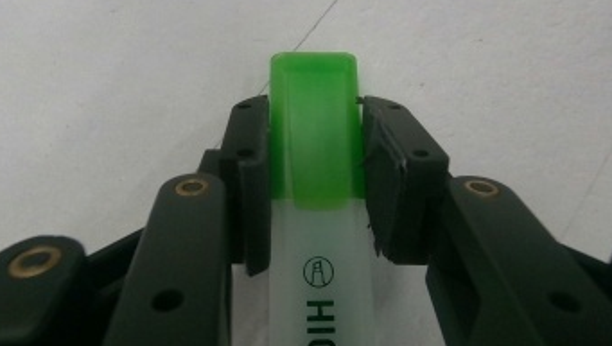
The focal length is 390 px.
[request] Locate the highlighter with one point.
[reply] x=316, y=221
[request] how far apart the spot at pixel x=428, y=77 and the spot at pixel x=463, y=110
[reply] 1.4 cm
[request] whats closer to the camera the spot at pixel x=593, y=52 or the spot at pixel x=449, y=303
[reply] the spot at pixel x=449, y=303
